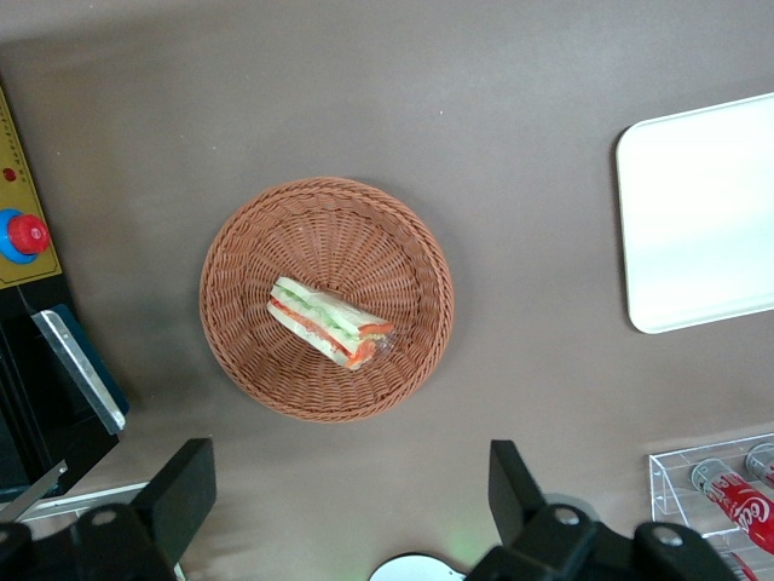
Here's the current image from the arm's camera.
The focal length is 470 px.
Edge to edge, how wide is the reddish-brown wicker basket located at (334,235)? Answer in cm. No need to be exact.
29cm

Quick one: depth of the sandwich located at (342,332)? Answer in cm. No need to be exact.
49cm

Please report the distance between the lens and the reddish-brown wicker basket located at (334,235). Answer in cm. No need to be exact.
56cm

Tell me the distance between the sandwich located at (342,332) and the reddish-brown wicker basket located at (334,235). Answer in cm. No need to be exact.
13cm

